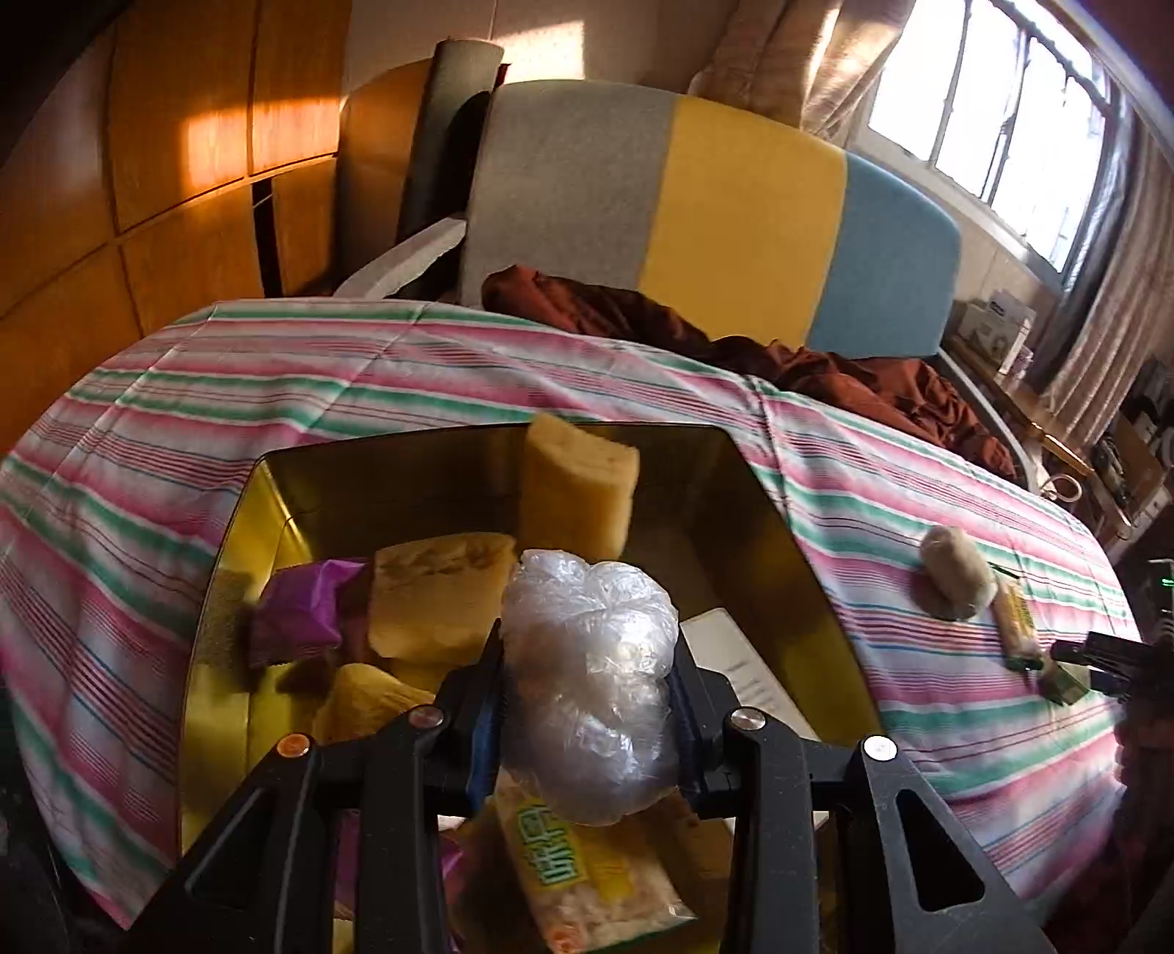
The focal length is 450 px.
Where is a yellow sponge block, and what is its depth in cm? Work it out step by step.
Position in the image: (580, 489)
Edges: (520, 480), (632, 498)
Size in pixels = √((632 − 520)² + (498 − 480)²) = 113 px
Actual size ≈ 5.5 cm
Distance from the camera = focal length × actual size / size in pixels = 450 × 5.5 / 113 = 21.9 cm
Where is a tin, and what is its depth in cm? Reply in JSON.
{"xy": [764, 507], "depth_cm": 22.5}
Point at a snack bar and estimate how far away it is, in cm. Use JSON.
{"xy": [588, 874], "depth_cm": 11.9}
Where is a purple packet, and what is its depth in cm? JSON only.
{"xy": [301, 613], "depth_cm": 16.1}
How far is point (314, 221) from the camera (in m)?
0.821
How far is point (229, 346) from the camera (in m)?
0.359
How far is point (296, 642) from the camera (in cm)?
16.0
